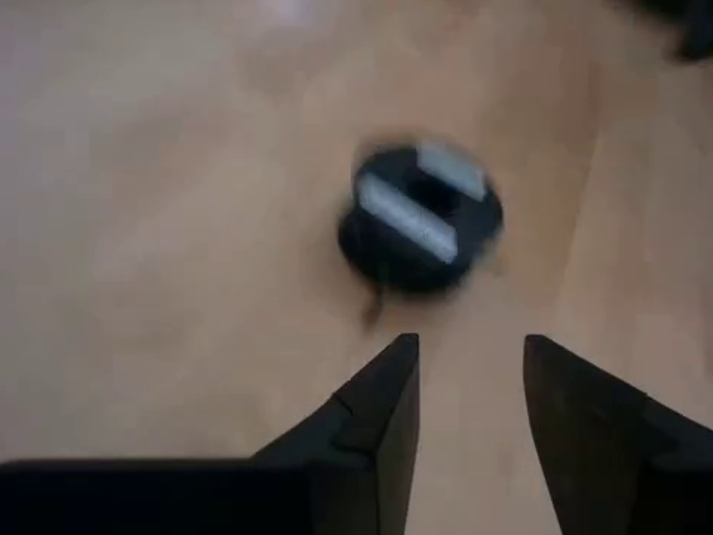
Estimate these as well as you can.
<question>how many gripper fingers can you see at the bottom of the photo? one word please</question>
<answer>two</answer>
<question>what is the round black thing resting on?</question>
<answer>it's resting on a light wood-look surface.</answer>
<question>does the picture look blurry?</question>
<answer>yes, it's pretty blurry</answer>
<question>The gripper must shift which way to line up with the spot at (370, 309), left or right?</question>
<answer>The spot at (370, 309)? left.</answer>
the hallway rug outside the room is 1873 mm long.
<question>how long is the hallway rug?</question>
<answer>the hallway rug is 1873 mm long.</answer>
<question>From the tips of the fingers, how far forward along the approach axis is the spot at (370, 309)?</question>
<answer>3.3 inches along the approach axis.</answer>
